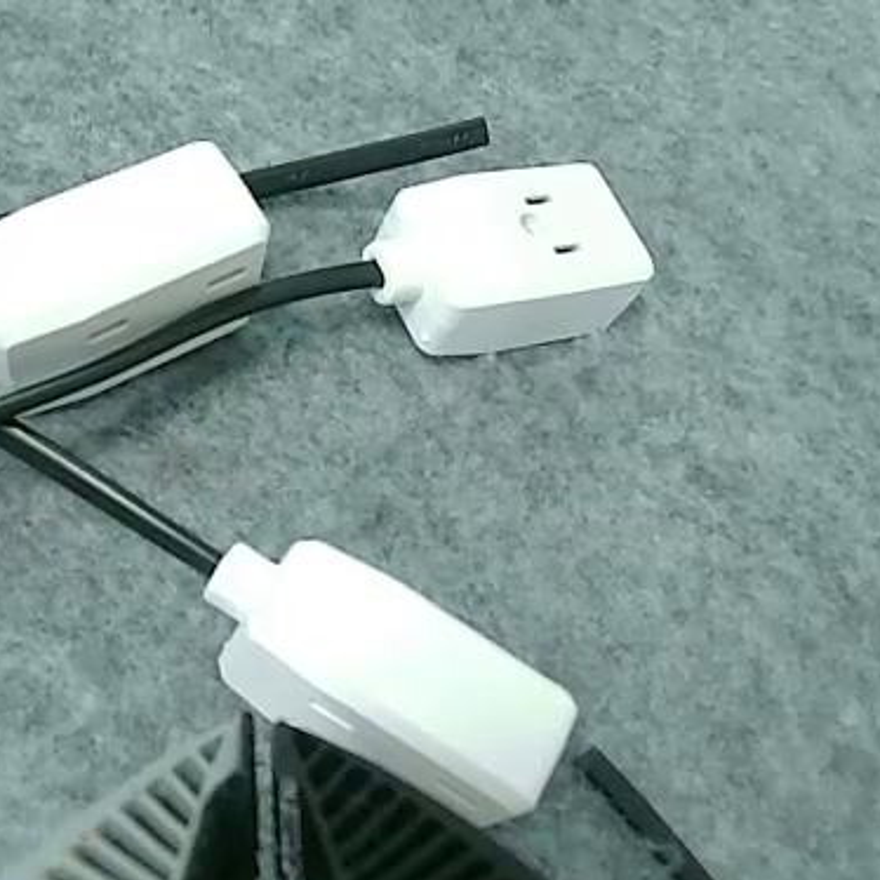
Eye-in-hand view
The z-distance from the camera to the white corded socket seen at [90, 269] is 16.3cm.
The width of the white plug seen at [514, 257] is 3.3cm.
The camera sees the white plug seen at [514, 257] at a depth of 19.7cm.
